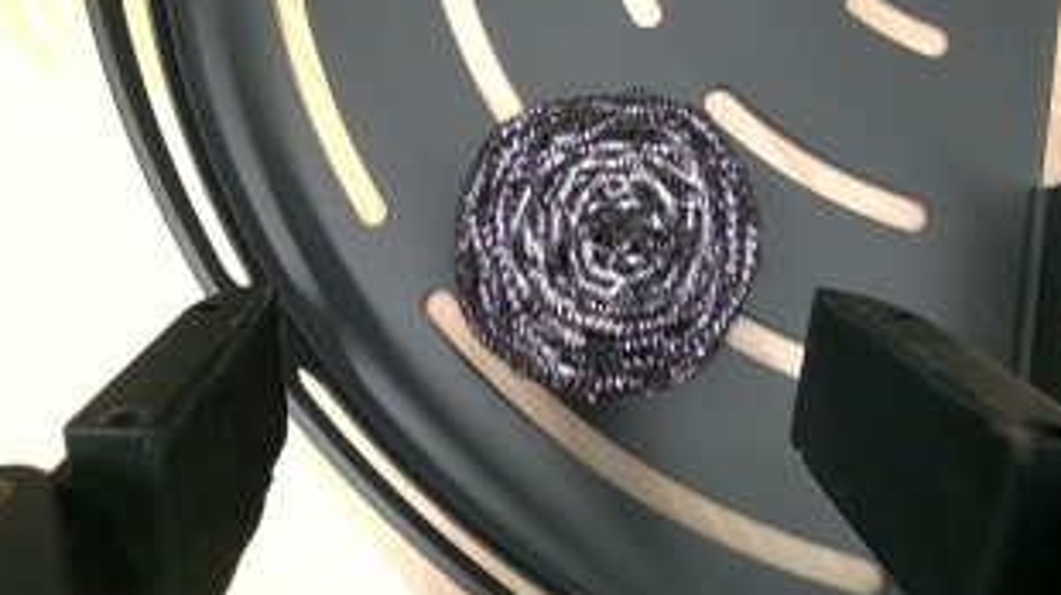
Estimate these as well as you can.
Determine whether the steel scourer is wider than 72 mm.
No

